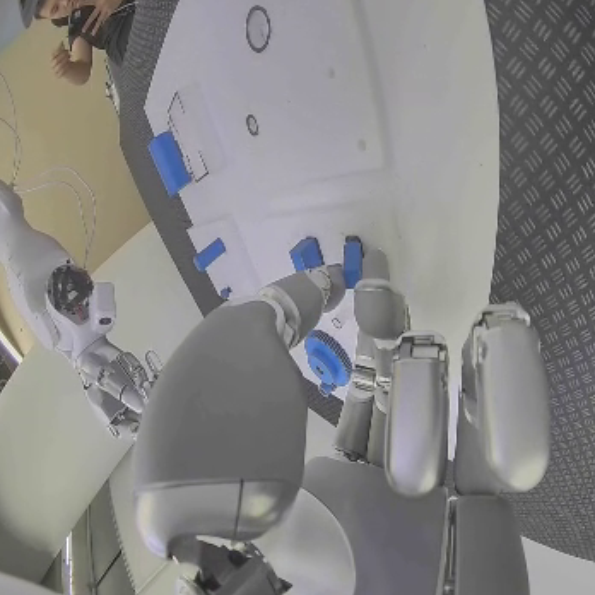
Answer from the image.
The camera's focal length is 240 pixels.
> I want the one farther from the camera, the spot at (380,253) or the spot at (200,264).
the spot at (200,264)
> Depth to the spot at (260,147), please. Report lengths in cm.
15.1 cm
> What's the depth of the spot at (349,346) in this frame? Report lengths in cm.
20.9 cm
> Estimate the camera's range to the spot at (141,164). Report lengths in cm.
44.0 cm
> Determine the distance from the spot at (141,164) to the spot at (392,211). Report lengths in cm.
56.3 cm
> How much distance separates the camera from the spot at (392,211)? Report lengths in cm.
11.0 cm
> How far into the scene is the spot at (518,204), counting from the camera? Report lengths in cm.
6.9 cm
